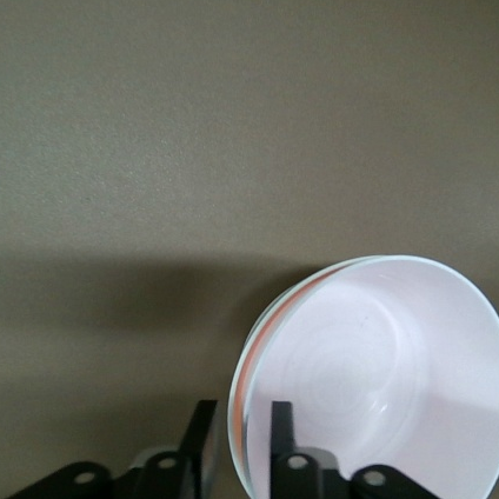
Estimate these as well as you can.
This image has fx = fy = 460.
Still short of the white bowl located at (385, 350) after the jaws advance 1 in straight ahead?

Yes.

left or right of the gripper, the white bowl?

Right.

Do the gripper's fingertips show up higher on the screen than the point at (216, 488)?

Yes.

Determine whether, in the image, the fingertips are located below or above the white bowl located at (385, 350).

Below.

